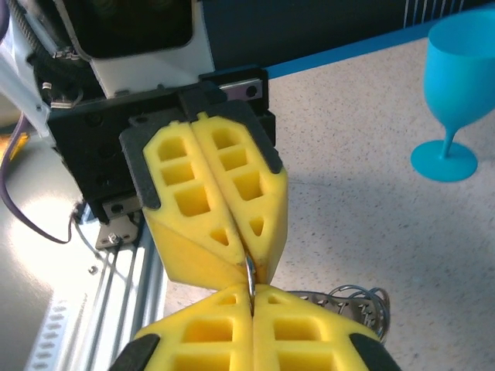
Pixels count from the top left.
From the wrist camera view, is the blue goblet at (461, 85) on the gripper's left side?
no
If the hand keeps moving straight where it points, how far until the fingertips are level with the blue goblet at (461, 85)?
Around 21.8 cm forward.
